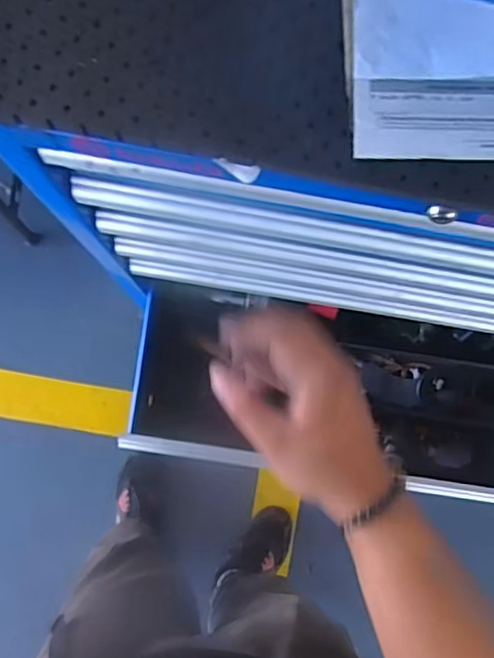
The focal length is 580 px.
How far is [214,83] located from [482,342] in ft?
2.081

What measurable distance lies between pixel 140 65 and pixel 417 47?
0.181m

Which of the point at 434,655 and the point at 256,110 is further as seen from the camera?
the point at 256,110

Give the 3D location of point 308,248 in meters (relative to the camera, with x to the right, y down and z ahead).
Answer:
(0.076, -0.089, 0.736)

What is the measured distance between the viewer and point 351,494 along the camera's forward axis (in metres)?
0.342

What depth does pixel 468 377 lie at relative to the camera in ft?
2.868

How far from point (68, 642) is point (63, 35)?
0.549 metres

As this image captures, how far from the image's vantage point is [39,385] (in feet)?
4.590

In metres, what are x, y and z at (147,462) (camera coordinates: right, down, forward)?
(-0.217, 0.296, 1.258)

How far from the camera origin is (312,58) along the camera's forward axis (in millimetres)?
432

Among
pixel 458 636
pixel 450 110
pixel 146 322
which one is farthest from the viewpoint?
pixel 146 322

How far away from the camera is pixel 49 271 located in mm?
1466

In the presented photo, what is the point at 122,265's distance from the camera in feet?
2.580

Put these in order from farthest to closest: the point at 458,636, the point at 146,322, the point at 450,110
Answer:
the point at 146,322 > the point at 450,110 > the point at 458,636

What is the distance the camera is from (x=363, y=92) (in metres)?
0.423

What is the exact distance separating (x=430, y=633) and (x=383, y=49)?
38.2cm

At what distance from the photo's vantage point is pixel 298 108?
1.395 ft

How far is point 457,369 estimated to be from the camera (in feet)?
2.898

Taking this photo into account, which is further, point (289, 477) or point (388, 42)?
point (388, 42)

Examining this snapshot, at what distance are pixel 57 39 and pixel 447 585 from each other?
43.0 centimetres

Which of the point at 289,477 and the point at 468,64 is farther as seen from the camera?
the point at 468,64

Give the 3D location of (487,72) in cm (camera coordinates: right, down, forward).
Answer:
(16.0, -16.3, 42.0)

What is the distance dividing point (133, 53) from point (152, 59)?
13mm
